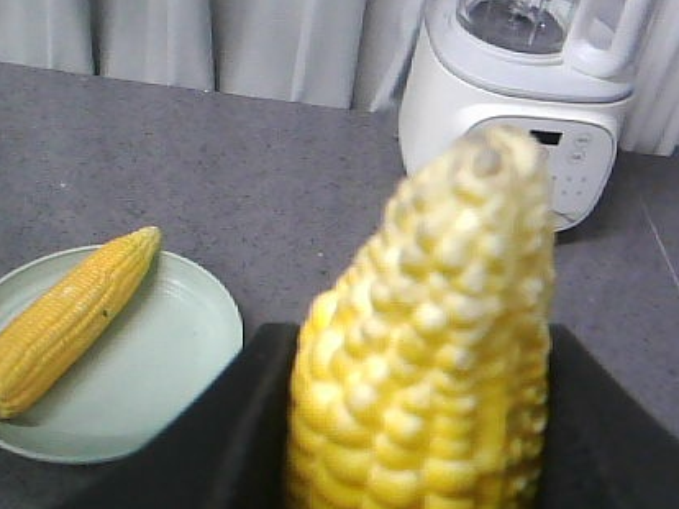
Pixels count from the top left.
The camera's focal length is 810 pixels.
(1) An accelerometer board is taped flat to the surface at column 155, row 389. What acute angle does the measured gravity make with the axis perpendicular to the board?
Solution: 5°.
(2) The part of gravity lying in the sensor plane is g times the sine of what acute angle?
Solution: 47°.
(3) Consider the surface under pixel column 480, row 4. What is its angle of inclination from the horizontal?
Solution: 10°.
